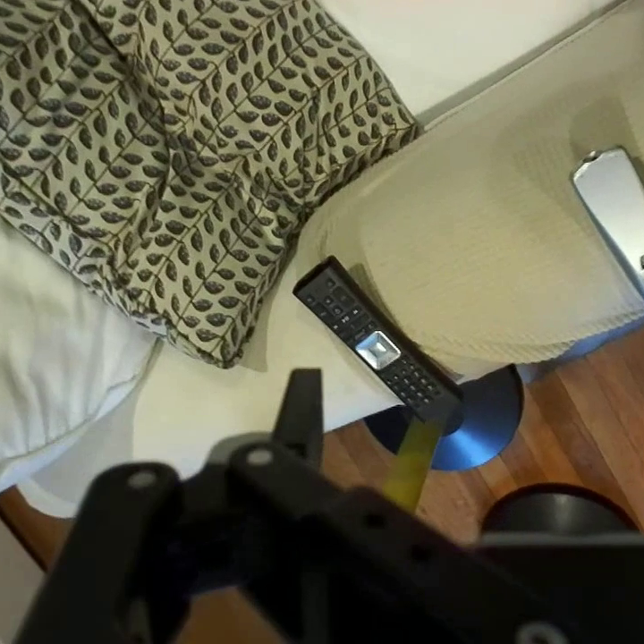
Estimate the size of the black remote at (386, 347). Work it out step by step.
Physical size ≈ 19.6 cm
Endpoints: (309, 271), (452, 413)
Size in pixels = √((452 − 309)² + (413 − 271)²) = 202 px
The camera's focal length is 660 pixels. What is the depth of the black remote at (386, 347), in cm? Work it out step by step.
Depth = focal length × physical size ÷ size in pixels = 660 × 19.6 ÷ 202 = 64.0 cm
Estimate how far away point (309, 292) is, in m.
0.59
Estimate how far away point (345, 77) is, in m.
0.69
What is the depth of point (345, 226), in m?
0.66
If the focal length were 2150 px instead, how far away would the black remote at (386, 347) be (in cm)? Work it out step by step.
Depth = focal length × physical size ÷ size in pixels = 2150 × 19.6 ÷ 202 = 208.6 cm
